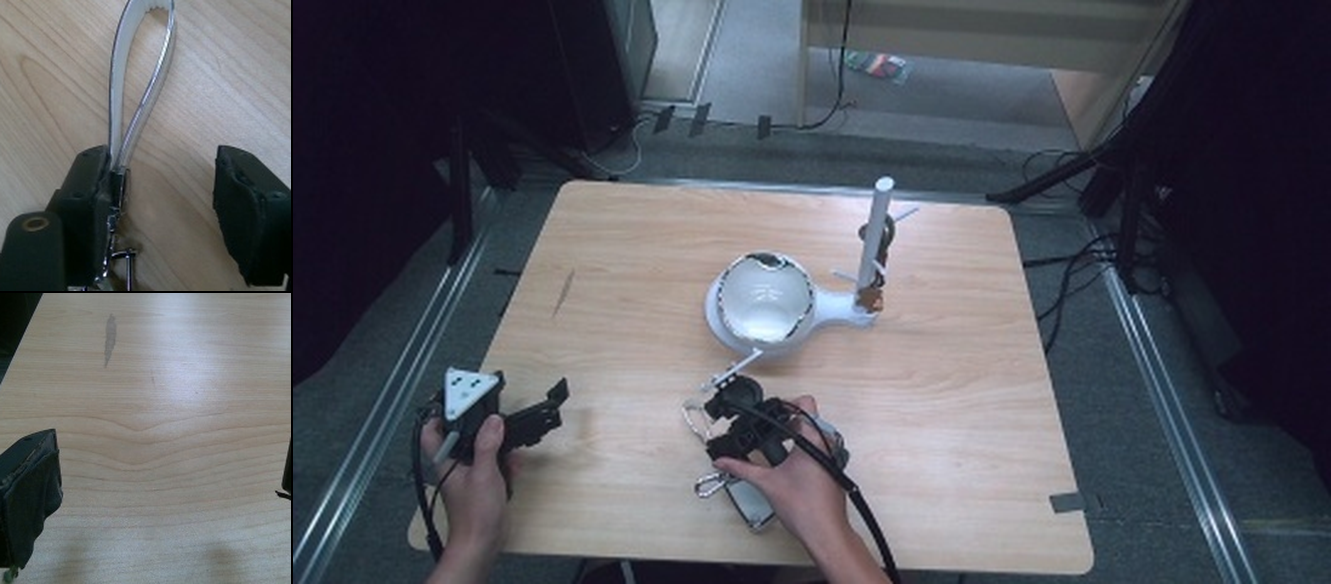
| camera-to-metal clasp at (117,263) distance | 12.3 cm |
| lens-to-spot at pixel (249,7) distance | 13.2 cm |
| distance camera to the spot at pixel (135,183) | 12.7 cm |
